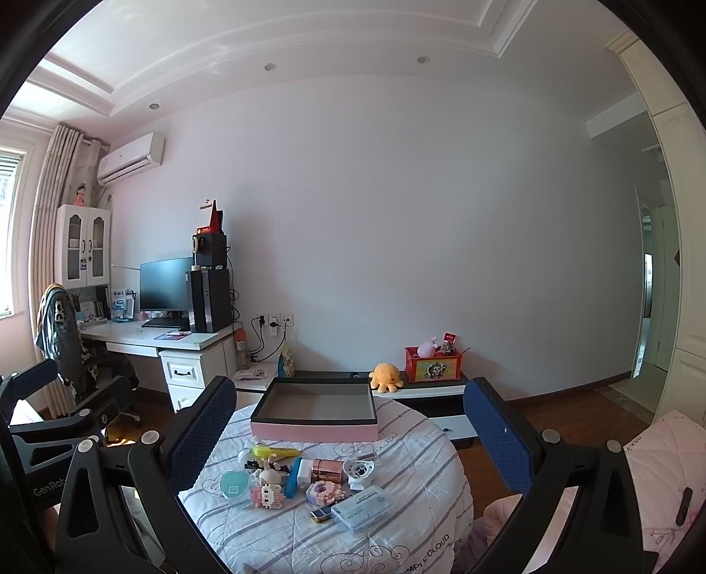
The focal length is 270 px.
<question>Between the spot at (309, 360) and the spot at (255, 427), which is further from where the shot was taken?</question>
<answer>The spot at (309, 360), by depth.</answer>
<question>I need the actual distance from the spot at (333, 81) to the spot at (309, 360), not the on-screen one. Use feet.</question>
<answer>Best guess: 6.9 ft.</answer>
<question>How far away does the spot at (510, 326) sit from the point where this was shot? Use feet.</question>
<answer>5.6 ft or so.</answer>
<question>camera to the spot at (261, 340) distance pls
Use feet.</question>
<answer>Roughly 5.8 ft from the viewpoint.</answer>
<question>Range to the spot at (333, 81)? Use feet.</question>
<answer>Around 5.2 ft.</answer>
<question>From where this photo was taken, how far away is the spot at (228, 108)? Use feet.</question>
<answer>Depth: 5.3 ft.</answer>
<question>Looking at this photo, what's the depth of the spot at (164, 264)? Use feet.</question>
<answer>About 5.2 ft.</answer>
